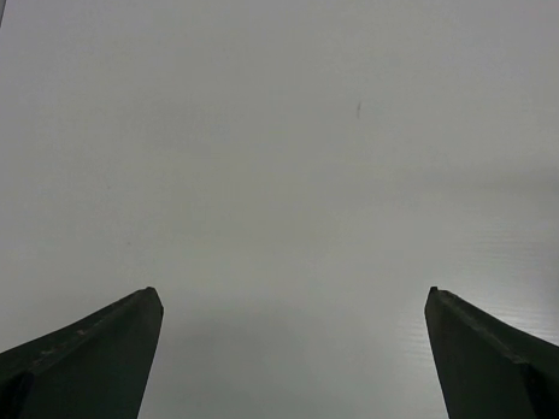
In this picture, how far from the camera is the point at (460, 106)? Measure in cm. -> About 36.4 centimetres.
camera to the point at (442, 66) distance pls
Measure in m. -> Around 0.375 metres.
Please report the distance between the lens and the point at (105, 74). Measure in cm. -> I'd say 43.5 centimetres.
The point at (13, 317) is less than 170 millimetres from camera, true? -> No
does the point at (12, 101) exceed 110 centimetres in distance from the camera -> No
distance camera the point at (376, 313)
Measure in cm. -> 33.4 centimetres or so.
